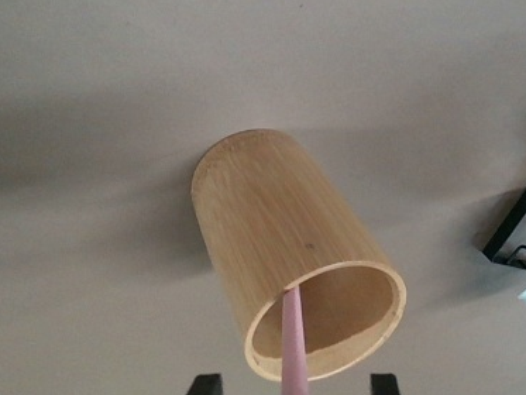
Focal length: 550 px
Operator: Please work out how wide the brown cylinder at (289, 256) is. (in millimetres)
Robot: Edge to edge, the brown cylinder at (289, 256) spans 74 mm.
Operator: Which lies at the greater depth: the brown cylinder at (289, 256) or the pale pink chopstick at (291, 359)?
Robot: Of the brown cylinder at (289, 256) and the pale pink chopstick at (291, 359), the one sitting further away is the brown cylinder.
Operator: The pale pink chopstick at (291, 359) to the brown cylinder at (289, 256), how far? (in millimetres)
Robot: The distance separating the pale pink chopstick at (291, 359) and the brown cylinder at (289, 256) is roughly 69 mm.
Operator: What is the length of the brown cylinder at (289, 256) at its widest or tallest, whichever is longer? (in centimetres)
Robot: At its longest, the brown cylinder at (289, 256) measures roughly 14.2 cm.
